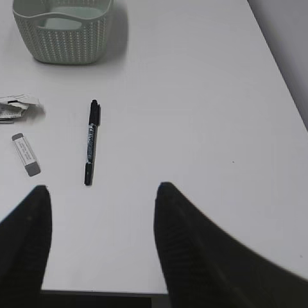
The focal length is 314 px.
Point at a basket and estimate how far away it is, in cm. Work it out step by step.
Position in the image: (63, 32)
Edge pixels: (20, 32), (108, 32)
Apparent size = 108 − 20 = 88 px
Actual size ≈ 13.2 cm
Distance = focal length × actual size / apparent size = 314 × 13.2 / 88 = 47.1 cm
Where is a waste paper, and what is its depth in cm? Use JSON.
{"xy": [9, 108], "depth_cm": 44.4}
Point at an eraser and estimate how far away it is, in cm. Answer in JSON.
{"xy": [27, 155], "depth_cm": 39.3}
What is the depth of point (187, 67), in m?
0.513
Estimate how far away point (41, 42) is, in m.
0.476
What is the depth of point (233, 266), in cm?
6.9
